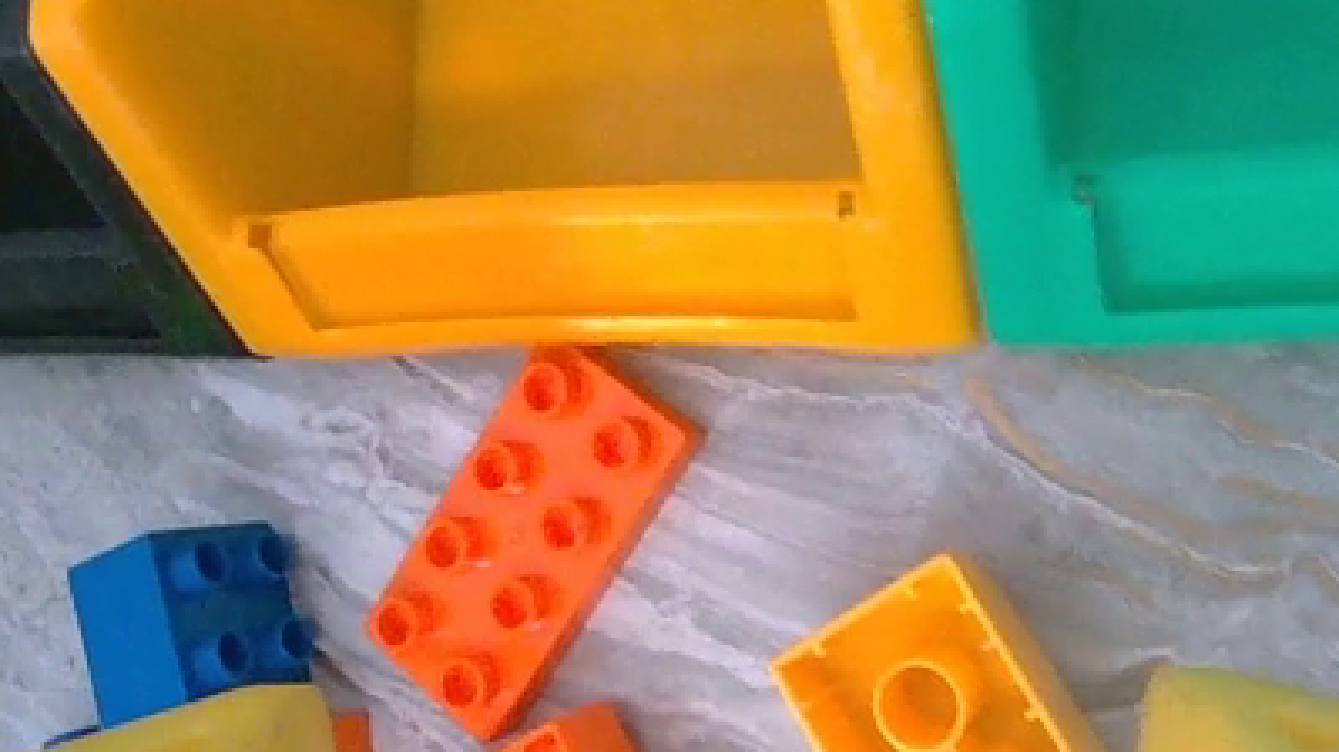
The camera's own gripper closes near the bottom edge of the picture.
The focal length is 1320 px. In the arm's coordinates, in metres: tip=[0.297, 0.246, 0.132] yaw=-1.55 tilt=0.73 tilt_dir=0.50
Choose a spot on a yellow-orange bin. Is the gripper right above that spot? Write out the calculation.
Yellow-orange bin: at (474, 1)
Spot straight below the gripper: (1005, 623)
Offset right in the picture: about -0.092 m
Offset up in the picture: about 0.109 m
Picture right, in the arm's axes = (cos(yaw), sin(yaw)) = (cos(-1.55), sin(-1.55)) = (0.021, -1.000)
Picture up, in the arm's axes = (-sin(yaw), cos(yaw)) = (1.000, 0.021)
Move = offset right * picture right + offset up * picture up = -0.092 * (0.021, -1.000) + 0.109 * (1.000, 0.021) = (0.107, 0.094) m
Goal = tip + move = (0.297, 0.246) + (0.107, 0.094) = (0.404, 0.340) m
Length of the move = sqrt(0.107^2 + 0.094^2) = 0.142 m
Lined up (within 0.02 m)? 0.142 >= 0.02, so no
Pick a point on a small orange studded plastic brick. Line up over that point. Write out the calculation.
Small orange studded plastic brick: at (572, 464)
Spot straight below the gripper: (1005, 623)
Offset right in the picture: about -0.071 m
Offset up in the picture: about 0.023 m
Picture right, in the arm's axes = (cos(yaw), sin(yaw)) = (cos(-1.55), sin(-1.55)) = (0.021, -1.000)
Picture up, in the arm's axes = (-sin(yaw), cos(yaw)) = (1.000, 0.021)
Move = offset right * picture right + offset up * picture up = -0.071 * (0.021, -1.000) + 0.023 * (1.000, 0.021) = (0.022, 0.071) m
Goal = tip + move = (0.297, 0.246) + (0.022, 0.071) = (0.319, 0.317) m
Length of the move = sqrt(0.022^2 + 0.071^2) = 0.074 m
Lined up to begin with (within 0.02 m)? 0.074 >= 0.02, so no
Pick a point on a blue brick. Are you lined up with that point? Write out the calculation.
Blue brick: at (186, 612)
Spot straight below the gripper: (1005, 623)
Offset right in the picture: about -0.135 m
Offset up in the picture: about 0.000 m
Picture right, in the arm's axes = (cos(yaw), sin(yaw)) = (cos(-1.55), sin(-1.55)) = (0.021, -1.000)
Picture up, in the arm's axes = (-sin(yaw), cos(yaw)) = (1.000, 0.021)
Move = offset right * picture right + offset up * picture up = -0.135 * (0.021, -1.000) + 0.000 * (1.000, 0.021) = (-0.003, 0.135) m
Goal = tip + move = (0.297, 0.246) + (-0.003, 0.135) = (0.294, 0.381) m
Length of the move = sqrt((-0.003)^2 + 0.135^2) = 0.135 m
Lined up (within 0.02 m)? 0.135 >= 0.02, so no
